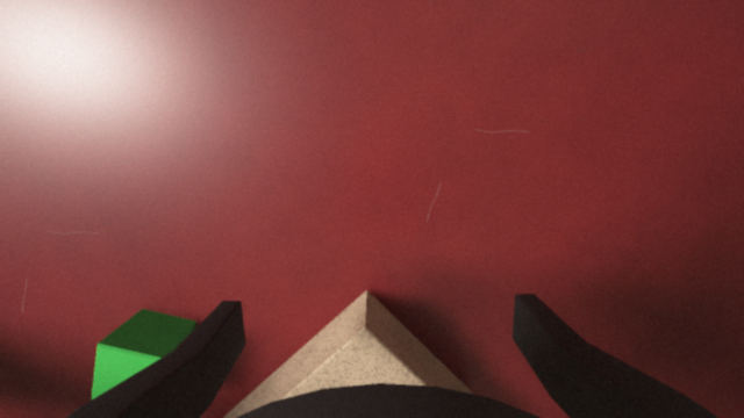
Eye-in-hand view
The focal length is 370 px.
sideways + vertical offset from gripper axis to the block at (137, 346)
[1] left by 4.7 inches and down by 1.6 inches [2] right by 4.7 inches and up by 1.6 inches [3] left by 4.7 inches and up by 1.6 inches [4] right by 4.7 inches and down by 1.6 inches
1

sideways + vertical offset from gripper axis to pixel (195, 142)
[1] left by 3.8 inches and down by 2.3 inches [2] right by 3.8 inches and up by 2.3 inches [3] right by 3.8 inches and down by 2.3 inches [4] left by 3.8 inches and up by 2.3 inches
4

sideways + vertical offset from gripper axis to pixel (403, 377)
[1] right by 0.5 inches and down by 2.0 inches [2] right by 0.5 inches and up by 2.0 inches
1

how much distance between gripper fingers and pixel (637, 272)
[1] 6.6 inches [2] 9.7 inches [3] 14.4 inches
1

